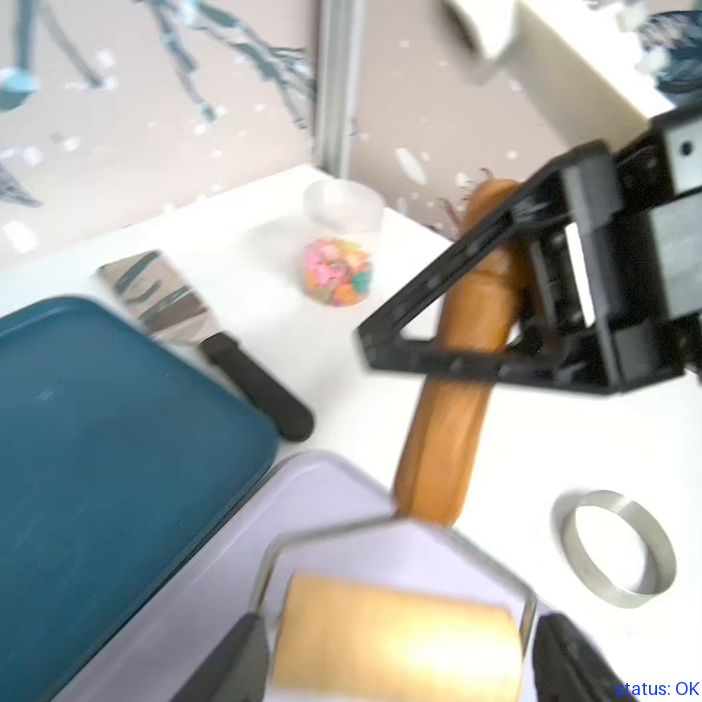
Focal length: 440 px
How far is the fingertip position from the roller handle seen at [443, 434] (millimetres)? Around 69 mm to the roller handle seen at [443, 434].
